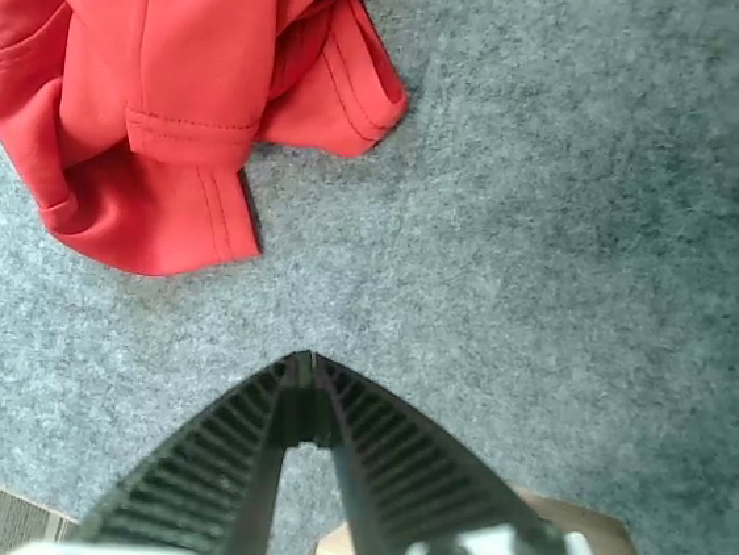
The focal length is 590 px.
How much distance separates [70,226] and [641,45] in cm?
22.7

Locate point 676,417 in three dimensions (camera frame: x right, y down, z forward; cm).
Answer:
(11.7, 5.3, 23.3)

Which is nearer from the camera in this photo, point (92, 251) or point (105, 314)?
point (92, 251)

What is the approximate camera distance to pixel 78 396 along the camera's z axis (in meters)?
0.276

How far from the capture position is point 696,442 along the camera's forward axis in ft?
0.762

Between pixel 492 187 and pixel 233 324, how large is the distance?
0.411ft

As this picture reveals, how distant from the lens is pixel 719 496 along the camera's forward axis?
23.1 centimetres

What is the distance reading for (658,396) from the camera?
0.766 ft

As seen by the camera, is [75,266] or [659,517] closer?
[659,517]

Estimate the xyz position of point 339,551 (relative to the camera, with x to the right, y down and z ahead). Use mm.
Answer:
(-13, 121, 265)

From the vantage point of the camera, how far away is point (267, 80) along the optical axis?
211 millimetres

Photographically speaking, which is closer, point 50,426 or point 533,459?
point 533,459

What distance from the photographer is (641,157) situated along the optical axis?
23.0 cm

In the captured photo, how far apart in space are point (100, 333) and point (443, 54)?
0.196 metres

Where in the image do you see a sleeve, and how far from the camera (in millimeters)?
(167, 83), 204 millimeters

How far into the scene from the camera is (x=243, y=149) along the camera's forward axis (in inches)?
8.87

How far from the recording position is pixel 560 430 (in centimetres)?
23.8

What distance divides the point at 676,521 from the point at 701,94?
161mm
